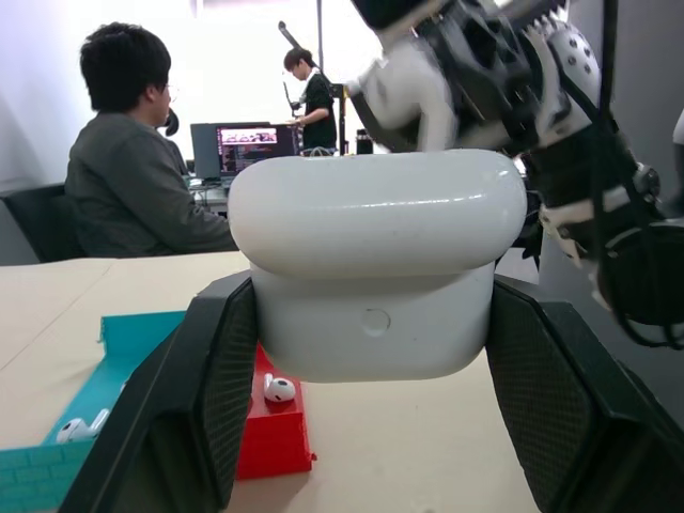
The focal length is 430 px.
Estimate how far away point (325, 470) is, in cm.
24.4
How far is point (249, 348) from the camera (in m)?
0.088
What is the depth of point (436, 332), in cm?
8.6
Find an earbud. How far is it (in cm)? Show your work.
Pixel: (279, 390)
Endpoints: (264, 387), (294, 387)
Size in pixels = 294 − 264 = 30 px
Actual size ≈ 2.0 cm
Distance = focal length × actual size ÷ size in pixels = 430 × 2.0 ÷ 30 = 28.7 cm
